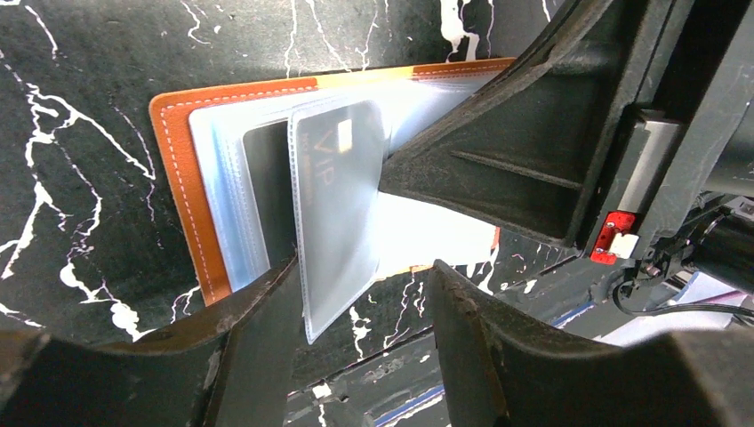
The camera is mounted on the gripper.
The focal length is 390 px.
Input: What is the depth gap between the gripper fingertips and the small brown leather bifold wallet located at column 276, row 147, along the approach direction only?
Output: 0.030 meters
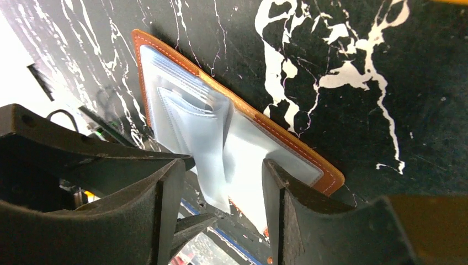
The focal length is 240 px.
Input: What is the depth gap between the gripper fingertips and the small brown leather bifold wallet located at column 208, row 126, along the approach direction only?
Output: 0.024 meters
